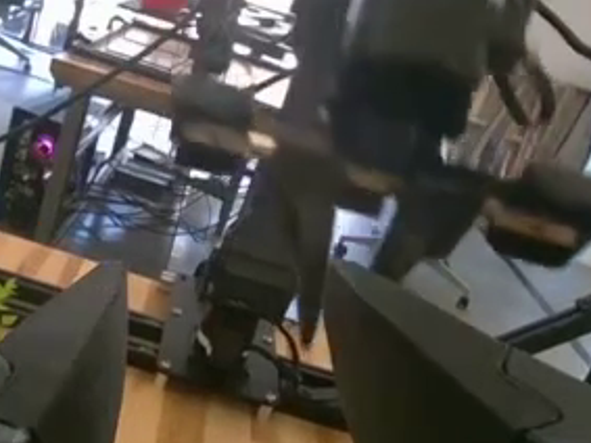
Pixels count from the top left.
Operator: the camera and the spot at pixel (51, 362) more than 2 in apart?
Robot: yes
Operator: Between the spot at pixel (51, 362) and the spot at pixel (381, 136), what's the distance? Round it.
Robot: Going straight from the spot at pixel (51, 362) to the spot at pixel (381, 136) covers 24 cm.
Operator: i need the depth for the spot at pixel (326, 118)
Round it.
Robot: From where the picture was taken, the spot at pixel (326, 118) is about 30 cm away.
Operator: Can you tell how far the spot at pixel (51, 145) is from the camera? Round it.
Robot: The distance between the lens and the spot at pixel (51, 145) is 243 cm.
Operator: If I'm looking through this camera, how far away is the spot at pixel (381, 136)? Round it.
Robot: The spot at pixel (381, 136) lies at roughly 29 cm from the camera.
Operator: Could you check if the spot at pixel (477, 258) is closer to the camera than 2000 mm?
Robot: no
